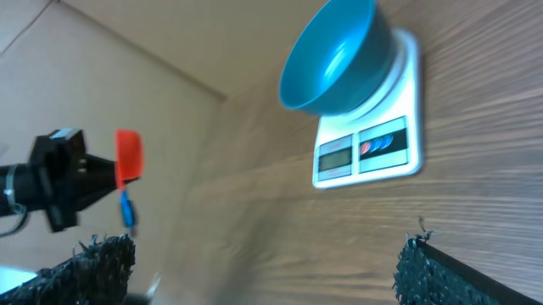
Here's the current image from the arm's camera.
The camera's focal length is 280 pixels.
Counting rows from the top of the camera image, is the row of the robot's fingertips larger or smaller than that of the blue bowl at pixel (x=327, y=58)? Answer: Larger
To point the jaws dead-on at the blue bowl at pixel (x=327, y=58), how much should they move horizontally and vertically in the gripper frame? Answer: 83 mm right / 26 mm up
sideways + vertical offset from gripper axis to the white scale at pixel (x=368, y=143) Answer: 116 mm right / 56 mm down
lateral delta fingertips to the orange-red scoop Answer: 171 mm left
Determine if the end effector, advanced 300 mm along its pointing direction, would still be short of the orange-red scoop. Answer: No
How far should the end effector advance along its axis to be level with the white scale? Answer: 230 mm
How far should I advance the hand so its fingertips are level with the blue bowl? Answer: 359 mm
